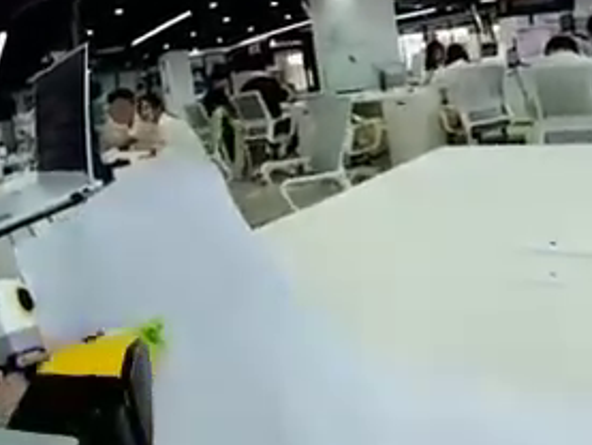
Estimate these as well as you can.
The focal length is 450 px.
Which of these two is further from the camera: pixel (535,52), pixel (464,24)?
In terms of distance to the camera, between pixel (535,52) and pixel (464,24) the larger belongs to pixel (464,24).
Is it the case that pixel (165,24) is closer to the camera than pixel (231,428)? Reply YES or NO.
NO
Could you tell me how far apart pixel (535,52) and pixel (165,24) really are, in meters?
The 3D distance between pixel (535,52) and pixel (165,24) comes to 4.00 metres.
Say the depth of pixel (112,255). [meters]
From the viewpoint of this photo, pixel (112,255) is 0.37 metres away.
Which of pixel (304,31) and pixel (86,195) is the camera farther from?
When pixel (304,31) and pixel (86,195) are compared by camera distance, the farther is pixel (304,31).
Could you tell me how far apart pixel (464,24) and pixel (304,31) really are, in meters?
The distance from pixel (464,24) to pixel (304,31) is 1.82 metres.
